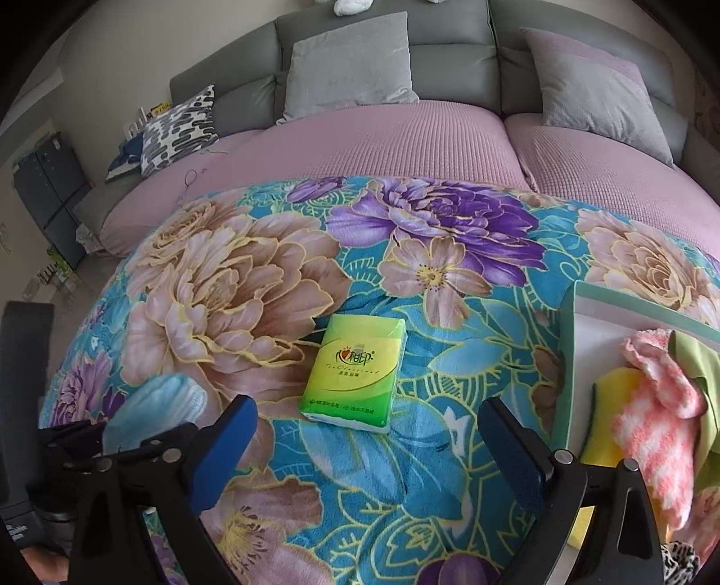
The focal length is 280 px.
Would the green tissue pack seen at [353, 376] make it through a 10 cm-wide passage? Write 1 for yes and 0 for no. 1
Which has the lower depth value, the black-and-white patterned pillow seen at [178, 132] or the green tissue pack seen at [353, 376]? The green tissue pack
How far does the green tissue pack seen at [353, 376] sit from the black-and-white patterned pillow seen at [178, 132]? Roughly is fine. Roughly 122 cm
